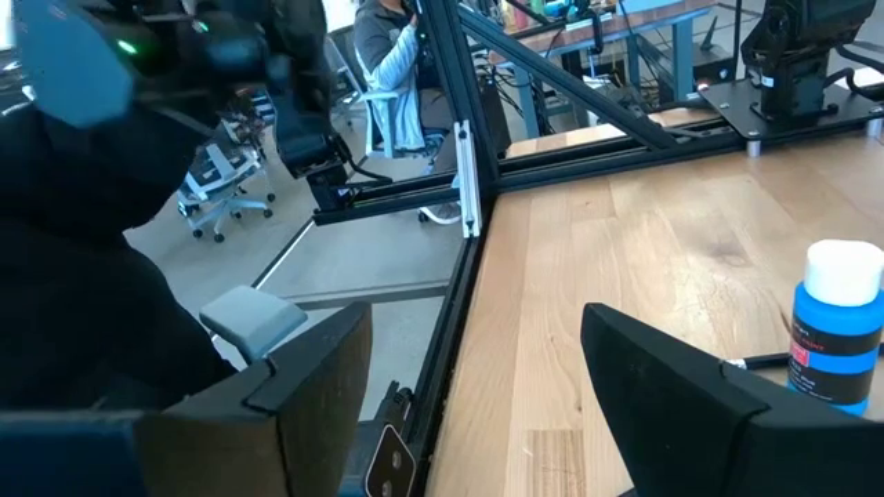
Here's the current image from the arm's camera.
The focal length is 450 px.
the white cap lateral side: Right
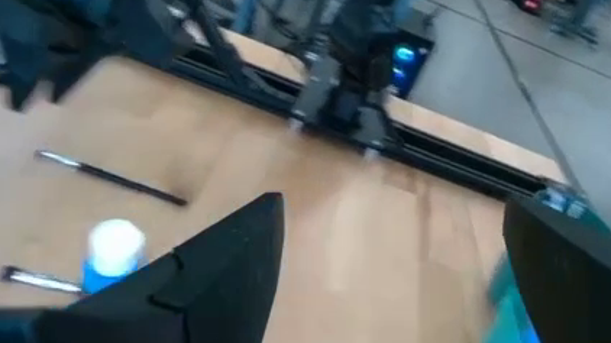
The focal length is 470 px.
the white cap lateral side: Left
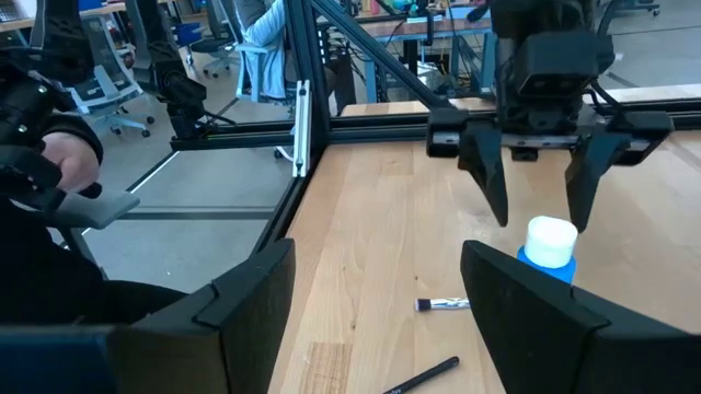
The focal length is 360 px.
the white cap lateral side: Right
